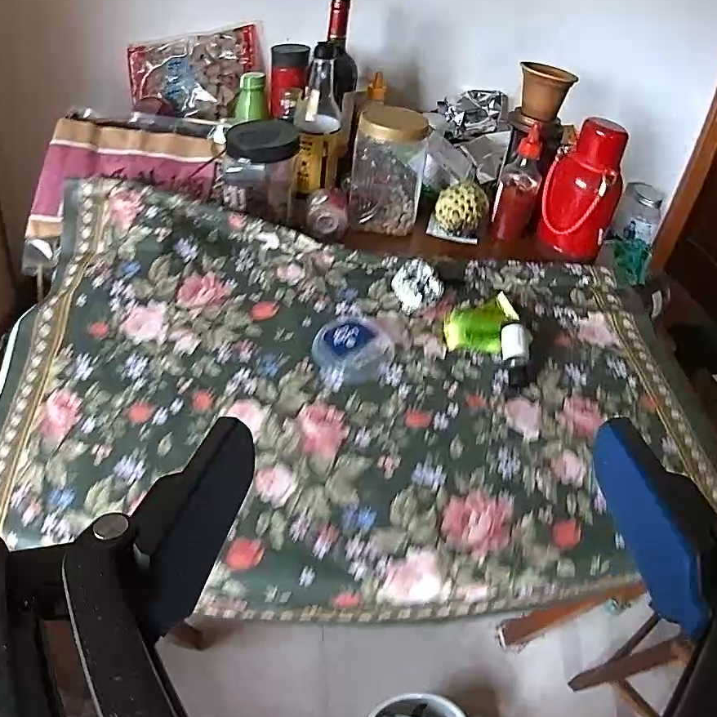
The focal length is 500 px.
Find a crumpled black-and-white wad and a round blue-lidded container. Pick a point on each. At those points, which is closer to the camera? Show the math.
Crumpled black-and-white wad: at (418, 287), depth ≈ 55.2 cm
Round blue-lidded container: at (353, 348), depth ≈ 49.4 cm
Depths: 49.4 < 55.2
Answer: round blue-lidded container
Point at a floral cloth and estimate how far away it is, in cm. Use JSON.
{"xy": [193, 420], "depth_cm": 40.9}
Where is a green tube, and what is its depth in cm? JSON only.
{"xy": [481, 327], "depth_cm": 53.2}
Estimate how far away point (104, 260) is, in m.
0.485
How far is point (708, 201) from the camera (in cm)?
180.8
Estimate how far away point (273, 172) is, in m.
0.546
